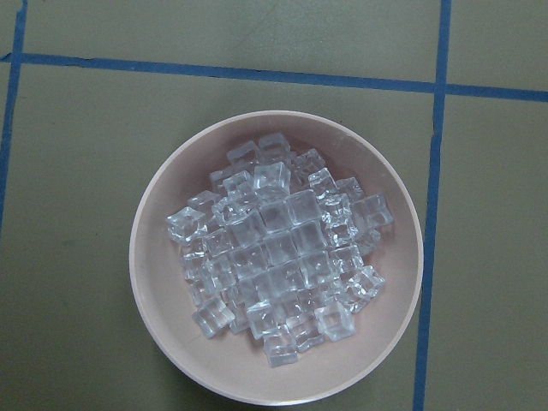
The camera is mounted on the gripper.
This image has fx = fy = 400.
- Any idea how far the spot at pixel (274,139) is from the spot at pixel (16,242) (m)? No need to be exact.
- 0.26 metres
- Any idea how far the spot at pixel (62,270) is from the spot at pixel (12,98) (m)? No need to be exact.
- 0.17 metres
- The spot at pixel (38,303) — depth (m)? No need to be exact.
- 0.37 metres
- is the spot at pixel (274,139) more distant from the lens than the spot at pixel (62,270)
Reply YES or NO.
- NO
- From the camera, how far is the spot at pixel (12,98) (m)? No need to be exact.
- 0.38 metres
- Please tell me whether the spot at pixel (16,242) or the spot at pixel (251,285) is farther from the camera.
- the spot at pixel (16,242)
